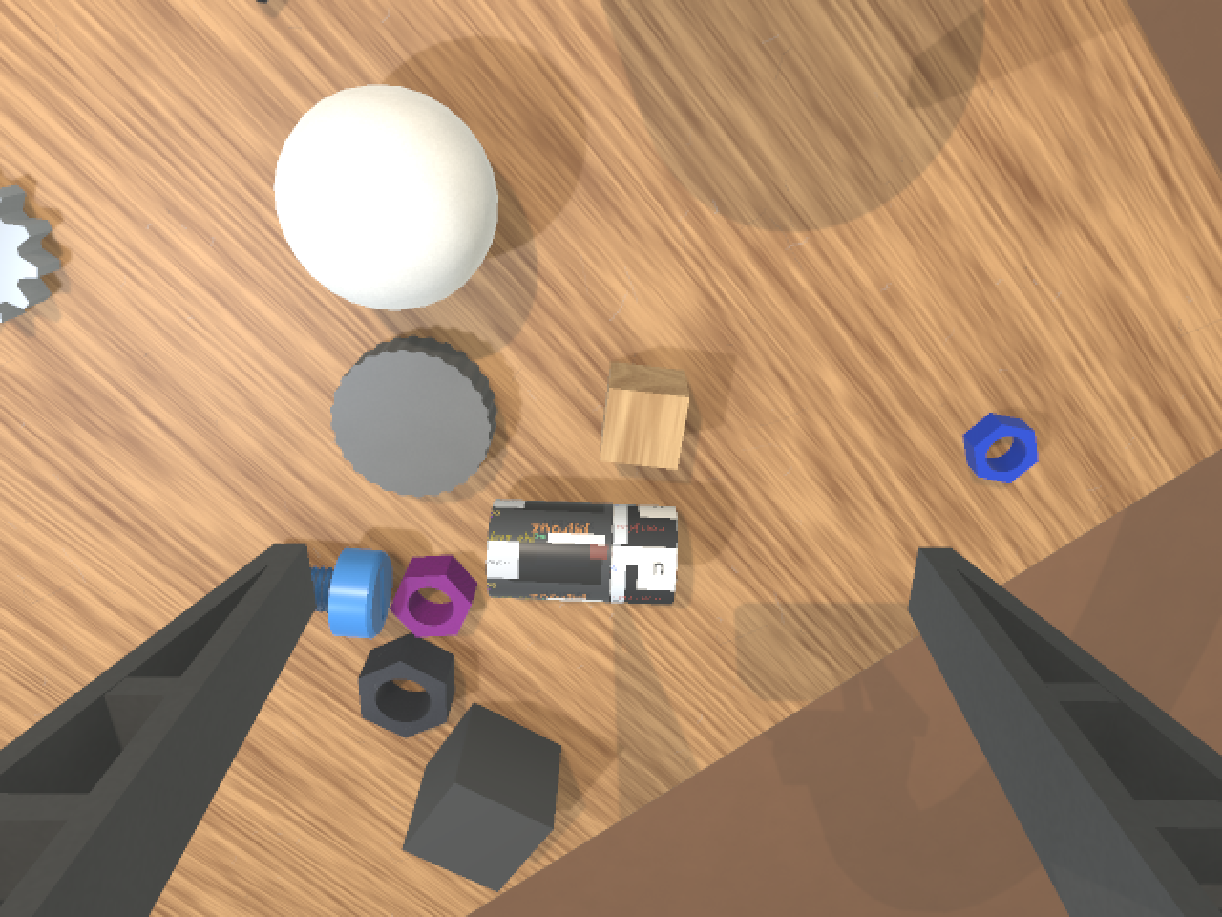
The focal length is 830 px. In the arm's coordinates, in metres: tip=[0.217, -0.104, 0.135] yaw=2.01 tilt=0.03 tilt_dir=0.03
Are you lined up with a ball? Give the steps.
Ball: pixel (386, 197)
Going straight down, the gripper lands at: (620, 279)
Offset right in the image ≈ -0.055 m
Offset up in the image ≈ 0.031 m
Image right, in the arm's axes = (cos(yaw), sin(yaw)) = (cos(2.01), sin(2.01)) = (-0.425, 0.905)
Image up, in the arm's axes = (-sin(yaw), cos(yaw)) = (-0.905, -0.425)
Move = offset right × image right + offset up × image up = -0.055 × (-0.425, 0.905) + 0.031 × (-0.905, -0.425) = (-0.005, -0.063) m
New position = tip + move = (0.217, -0.104) + (-0.005, -0.063) = (0.212, -0.167) m
Length of the move = √((-0.005)² + (-0.063)²) = 0.063 m
Lined up (within 0.02 m)? 0.063 ≥ 0.02, so no
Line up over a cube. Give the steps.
Cube: pixel (644, 415)
Going straight down, the gripper lands at: (620, 279)
Offset right in the image ≈ 0.008 m
Offset up in the image ≈ -0.036 m
Image right, in the arm's axes = (cos(yaw), sin(yaw)) = (cos(2.01), sin(2.01)) = (-0.425, 0.905)
Image up, in the arm's axes = (-sin(yaw), cos(yaw)) = (-0.905, -0.425)
Move = offset right × image right + offset up × image up = 0.008 × (-0.425, 0.905) + (-0.036) × (-0.905, -0.425) = (0.029, 0.023) m
New position = tip + move = (0.217, -0.104) + (0.029, 0.023) = (0.246, -0.081) m
Length of the move = √(0.029² + 0.023²) = 0.037 m
Lined up before moving (within 0.02 m)? 0.037 ≥ 0.02, so no
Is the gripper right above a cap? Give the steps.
Cap: pixel (415, 417)
Going straight down, the gripper lands at: (620, 279)
Offset right in the image ≈ -0.065 m
Offset up in the image ≈ -0.041 m
Image right, in the arm's axes = (cos(yaw), sin(yaw)) = (cos(2.01), sin(2.01)) = (-0.425, 0.905)
Image up, in the arm's axes = (-sin(yaw), cos(yaw)) = (-0.905, -0.425)
Move = offset right × image right + offset up × image up = -0.065 × (-0.425, 0.905) + (-0.041) × (-0.905, -0.425) = (0.065, -0.041) m
New position = tip + move = (0.217, -0.104) + (0.065, -0.041) = (0.282, -0.145) m
Length of the move = √(0.065² + (-0.041)²) = 0.077 m
Lined up (within 0.02 m)? 0.077 ≥ 0.02, so no
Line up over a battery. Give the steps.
Battery: pixel (583, 551)
Going straight down, the gripper lands at: (620, 279)
Offset right in the image ≈ -0.011 m
Offset up in the image ≈ -0.080 m
Image right, in the arm's axes = (cos(yaw), sin(yaw)) = (cos(2.01), sin(2.01)) = (-0.425, 0.905)
Image up, in the arm's axes = (-sin(yaw), cos(yaw)) = (-0.905, -0.425)
Move = offset right × image right + offset up × image up = -0.011 × (-0.425, 0.905) + (-0.080) × (-0.905, -0.425) = (0.077, 0.024) m
New position = tip + move = (0.217, -0.104) + (0.077, 0.024) = (0.294, -0.080) m
Length of the move = √(0.077² + 0.024²) = 0.081 m
Lined up before moving (within 0.02 m)? 0.081 ≥ 0.02, so no
